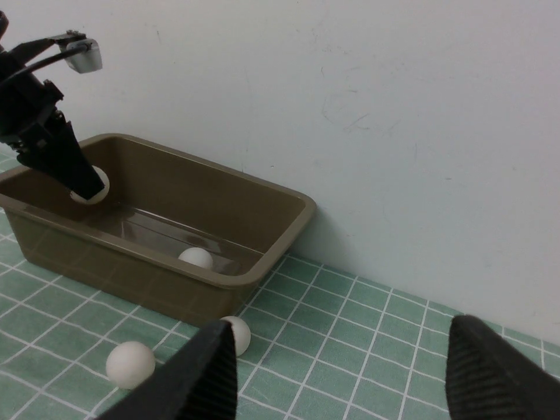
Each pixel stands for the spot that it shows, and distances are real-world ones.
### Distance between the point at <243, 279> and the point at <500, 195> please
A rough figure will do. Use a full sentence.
A string stretched from the point at <243, 279> to the point at <500, 195> would measure 30 cm.

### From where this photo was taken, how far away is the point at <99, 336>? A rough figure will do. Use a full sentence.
From the viewpoint of this photo, the point at <99, 336> is 53 cm away.

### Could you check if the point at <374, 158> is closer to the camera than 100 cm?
yes

